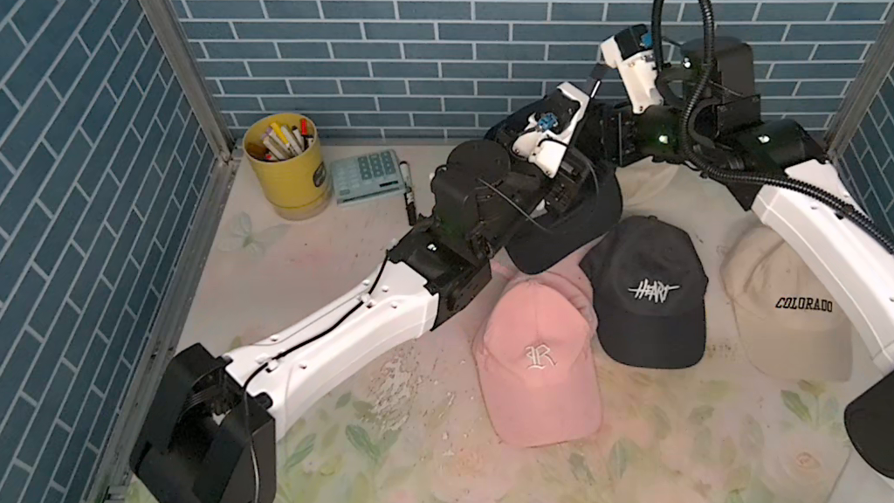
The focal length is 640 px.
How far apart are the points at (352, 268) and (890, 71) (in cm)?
97.7
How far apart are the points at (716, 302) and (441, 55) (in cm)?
61.8
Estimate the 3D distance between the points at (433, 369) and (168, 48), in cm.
68.7
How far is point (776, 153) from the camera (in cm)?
57.2
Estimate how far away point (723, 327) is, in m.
0.992
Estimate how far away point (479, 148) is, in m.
0.585
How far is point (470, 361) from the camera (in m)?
0.946
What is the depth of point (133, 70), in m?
0.982
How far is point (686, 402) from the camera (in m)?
0.913
